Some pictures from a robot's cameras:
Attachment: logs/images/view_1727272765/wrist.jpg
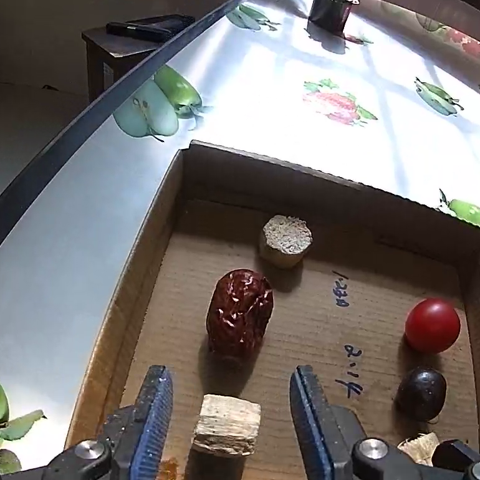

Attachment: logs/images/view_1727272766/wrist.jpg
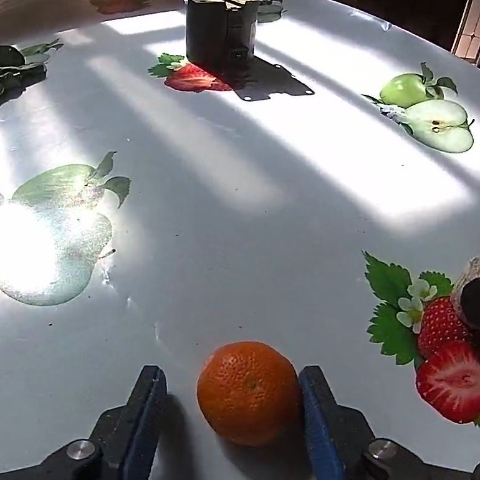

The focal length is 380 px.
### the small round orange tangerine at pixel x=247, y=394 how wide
2.9 centimeters

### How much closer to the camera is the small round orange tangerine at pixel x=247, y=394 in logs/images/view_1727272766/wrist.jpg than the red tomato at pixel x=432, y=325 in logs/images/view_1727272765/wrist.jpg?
7.2 centimeters

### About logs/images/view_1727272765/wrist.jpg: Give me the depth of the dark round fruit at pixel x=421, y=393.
15.7 centimeters

